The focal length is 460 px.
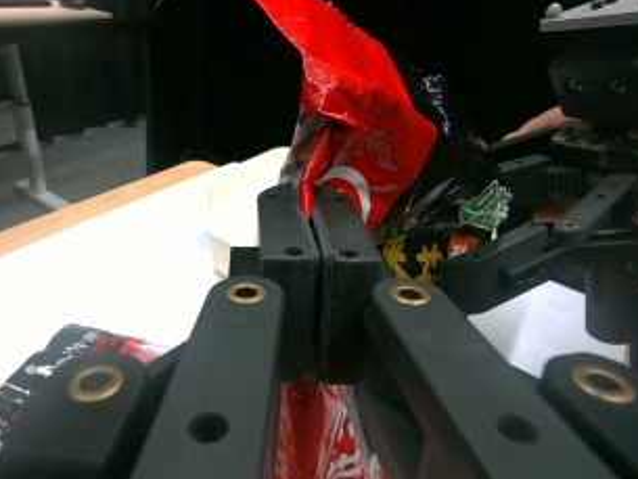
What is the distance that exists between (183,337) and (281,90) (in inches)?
43.80

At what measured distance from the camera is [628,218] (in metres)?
0.187

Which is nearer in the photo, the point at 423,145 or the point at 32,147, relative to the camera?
the point at 423,145

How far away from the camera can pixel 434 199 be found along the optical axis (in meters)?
0.150

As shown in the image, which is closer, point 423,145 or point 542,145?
point 423,145

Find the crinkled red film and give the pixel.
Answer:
[352,109]

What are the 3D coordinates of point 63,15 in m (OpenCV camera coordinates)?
(-0.701, -0.616, 1.182)

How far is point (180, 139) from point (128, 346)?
1.342m

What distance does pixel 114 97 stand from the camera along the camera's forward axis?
2368mm

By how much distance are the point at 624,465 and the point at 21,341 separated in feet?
1.254

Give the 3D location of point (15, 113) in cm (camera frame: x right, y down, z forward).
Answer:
(-110.3, -45.8, 154.4)

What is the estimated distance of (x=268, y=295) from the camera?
3.02 inches

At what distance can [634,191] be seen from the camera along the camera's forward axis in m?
0.187

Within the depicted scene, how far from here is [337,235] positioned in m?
0.092

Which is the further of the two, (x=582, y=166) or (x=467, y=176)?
(x=582, y=166)

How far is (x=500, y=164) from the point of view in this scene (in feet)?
0.760

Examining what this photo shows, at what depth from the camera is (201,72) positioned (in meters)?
1.412

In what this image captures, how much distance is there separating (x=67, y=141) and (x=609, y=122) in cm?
254.5
